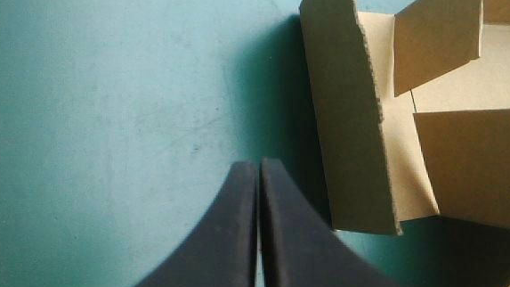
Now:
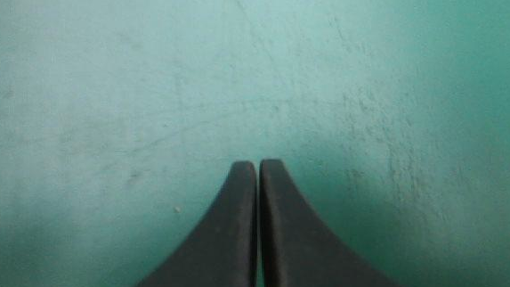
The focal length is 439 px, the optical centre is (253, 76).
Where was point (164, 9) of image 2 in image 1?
[208, 12]
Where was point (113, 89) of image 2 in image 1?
[173, 80]
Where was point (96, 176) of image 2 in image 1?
[166, 150]
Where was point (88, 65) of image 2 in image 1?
[152, 62]
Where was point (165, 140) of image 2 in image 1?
[218, 119]
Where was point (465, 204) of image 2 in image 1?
out of view
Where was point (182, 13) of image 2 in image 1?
[223, 15]
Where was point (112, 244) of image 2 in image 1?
[183, 203]
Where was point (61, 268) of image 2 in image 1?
[146, 221]
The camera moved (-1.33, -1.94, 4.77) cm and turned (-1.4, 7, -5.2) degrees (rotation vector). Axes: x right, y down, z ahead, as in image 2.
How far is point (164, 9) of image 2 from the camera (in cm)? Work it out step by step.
In image 1: (208, 12)
Lens distortion: small
With the camera's turn undone = (208, 12) rotated by (1.4, -7, 5.2) degrees = (159, -7)
Disparity in y = -7 − 9 = -16 px
Pixels from centre = -7 − 76 = -83 px
Depth = (focal length × move down − pixels from centre × move ahead) ÷ disparity = (439 × (-1.94) − (-83) × 4.77) ÷ (-16) = (-851.66 − (-395.91)) ÷ (-16) = -455.75 ÷ (-16) = 28.5 cm
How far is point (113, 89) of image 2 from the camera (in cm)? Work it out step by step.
In image 1: (173, 80)
Lens distortion: small
With the camera's turn undone = (173, 80) rotated by (1.4, -7, 5.2) degrees = (117, 59)
Disparity in y = 59 − 89 = -30 px
Pixels from centre = 59 − 76 = -17 px
Depth = (focal length × move down − pixels from centre × move ahead) ÷ disparity = (439 × (-1.94) − (-17) × 4.77) ÷ (-30) = (-851.66 − (-81.09)) ÷ (-30) = -770.57 ÷ (-30) = 25.7 cm
